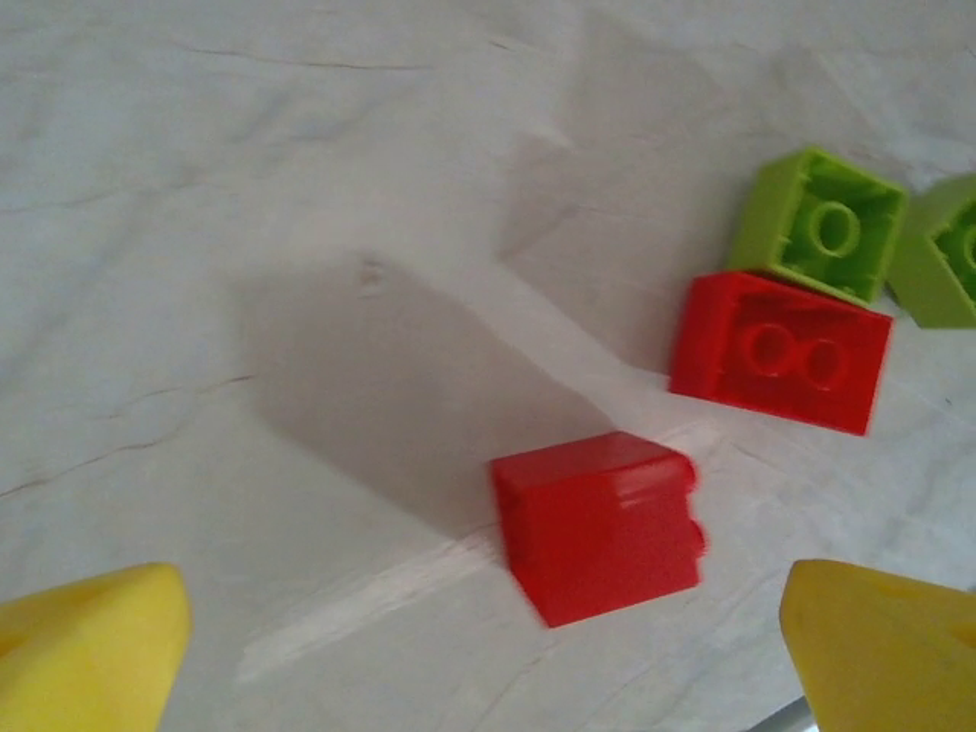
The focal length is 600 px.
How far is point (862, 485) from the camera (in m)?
0.180
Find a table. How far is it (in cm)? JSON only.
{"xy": [229, 183], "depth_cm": 13.9}
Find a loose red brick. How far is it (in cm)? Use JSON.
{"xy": [595, 526], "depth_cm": 12.9}
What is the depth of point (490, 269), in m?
0.153
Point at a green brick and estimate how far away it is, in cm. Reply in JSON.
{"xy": [824, 226], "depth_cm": 15.2}
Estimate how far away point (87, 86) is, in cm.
13.2
